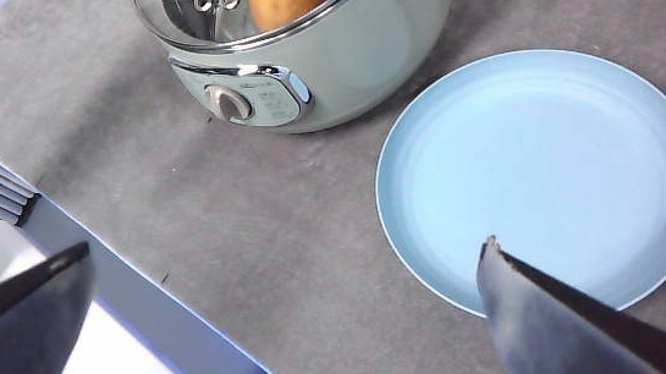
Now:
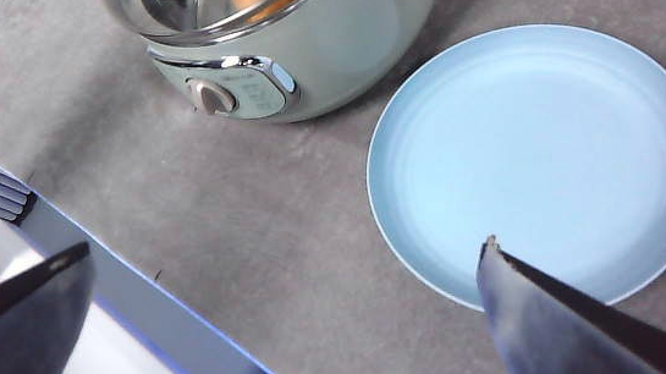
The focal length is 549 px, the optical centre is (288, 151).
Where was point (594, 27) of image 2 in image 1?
[597, 54]
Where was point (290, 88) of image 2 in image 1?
[305, 98]
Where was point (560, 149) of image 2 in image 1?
[563, 167]
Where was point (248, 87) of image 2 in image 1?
[265, 95]
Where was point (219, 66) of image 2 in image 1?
[237, 74]
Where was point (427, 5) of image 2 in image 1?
[438, 27]
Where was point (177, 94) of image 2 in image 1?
[192, 104]
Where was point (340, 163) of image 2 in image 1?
[349, 174]
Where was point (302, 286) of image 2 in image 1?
[308, 292]
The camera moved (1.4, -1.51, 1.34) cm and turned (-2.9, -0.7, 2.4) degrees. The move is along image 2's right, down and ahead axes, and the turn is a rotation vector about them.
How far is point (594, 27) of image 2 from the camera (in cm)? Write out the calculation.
In image 1: (597, 54)
Lens distortion: small
Without the rotation = (597, 54) rotated by (2.9, 0.7, -2.4) degrees = (604, 11)
Disparity in y = 11 − 27 = -16 px
Pixels from centre = 11 − 151 = -140 px
Depth = (focal length × move down − pixels from centre × move ahead) ÷ disparity = (549 × (-1.51) − (-140) × 1.34) ÷ (-16) = (-828.99 − (-187.6)) ÷ (-16) = -641.39 ÷ (-16) = 40.1 cm
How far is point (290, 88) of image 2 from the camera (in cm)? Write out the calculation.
In image 1: (305, 98)
Lens distortion: small
Without the rotation = (305, 98) rotated by (2.9, 0.7, -2.4) degrees = (309, 69)
Disparity in x = 309 − 290 = 19 px
Pixels from centre = 309 − 288 = 21 px
Depth = (focal length × move right − pixels from centre × move ahead) ÷ disparity = (549 × 1.4 − 21 × 1.34) ÷ 19 = (768.6 − 28.14) ÷ 19 = 740.46 ÷ 19 = 39.0 cm
